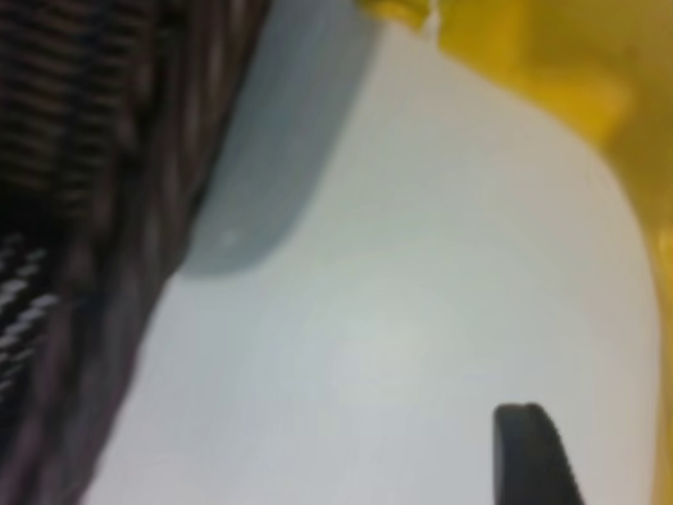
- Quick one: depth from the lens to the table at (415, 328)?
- The depth is 7.7 inches.
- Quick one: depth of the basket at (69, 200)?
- The depth is 8.1 inches.
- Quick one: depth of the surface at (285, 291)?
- The depth is 7.9 inches.
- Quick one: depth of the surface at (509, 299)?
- The depth is 7.4 inches.
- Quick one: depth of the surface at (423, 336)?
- The depth is 7.7 inches.
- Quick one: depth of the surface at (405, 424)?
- The depth is 7.9 inches.
